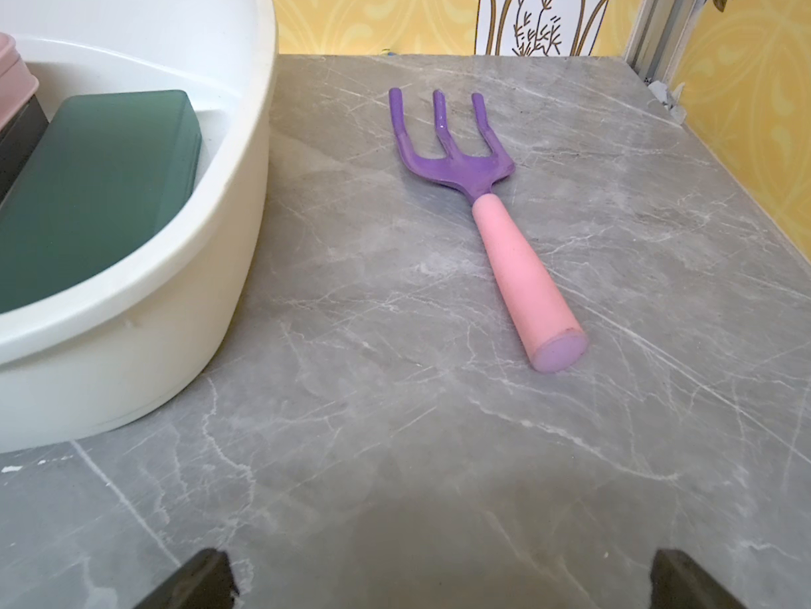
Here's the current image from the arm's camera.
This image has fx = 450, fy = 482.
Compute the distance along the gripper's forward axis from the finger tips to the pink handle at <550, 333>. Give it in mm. That'd be 106 millimeters.
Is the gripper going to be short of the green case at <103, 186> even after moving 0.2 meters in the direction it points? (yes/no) no
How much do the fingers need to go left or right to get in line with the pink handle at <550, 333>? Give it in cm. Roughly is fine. Looks like 5 centimeters to the right.
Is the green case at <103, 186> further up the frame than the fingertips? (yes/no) Yes.
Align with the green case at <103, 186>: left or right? Left.
